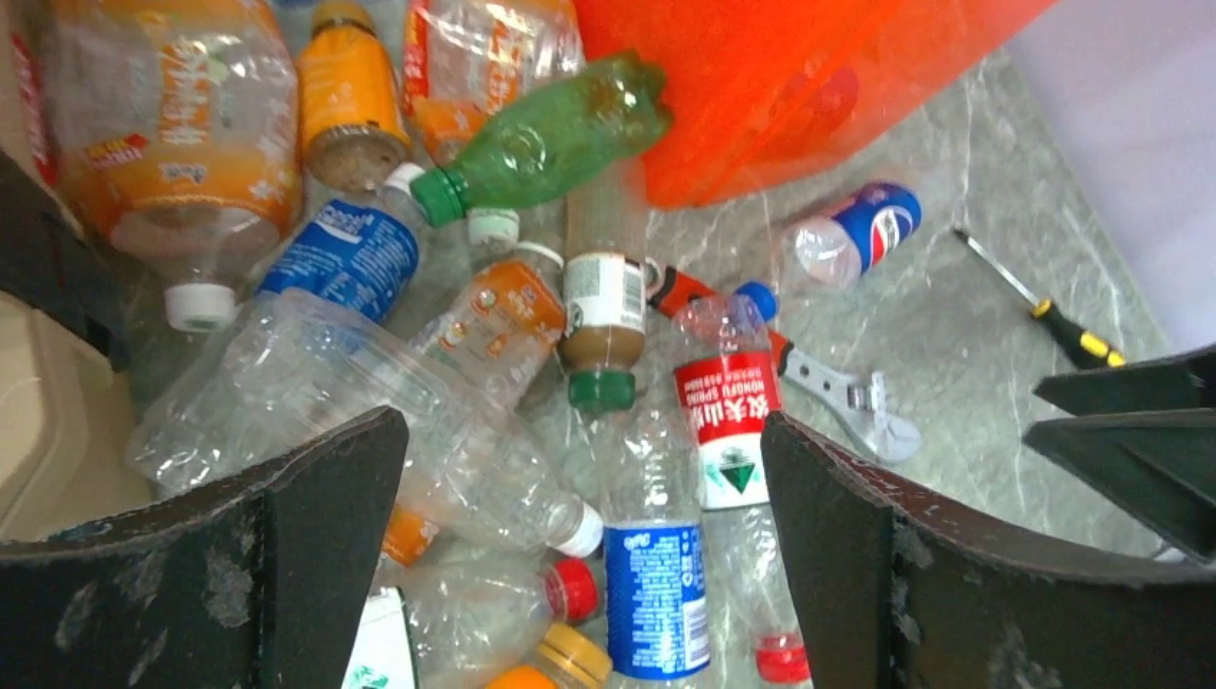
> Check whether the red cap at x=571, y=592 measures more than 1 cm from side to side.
yes
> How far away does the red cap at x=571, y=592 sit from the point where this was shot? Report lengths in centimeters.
34.0 cm
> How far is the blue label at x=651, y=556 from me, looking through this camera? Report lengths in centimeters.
33.0 cm
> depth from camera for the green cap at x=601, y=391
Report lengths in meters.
0.364 m
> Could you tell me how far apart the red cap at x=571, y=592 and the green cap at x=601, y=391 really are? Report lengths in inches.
4.4 in
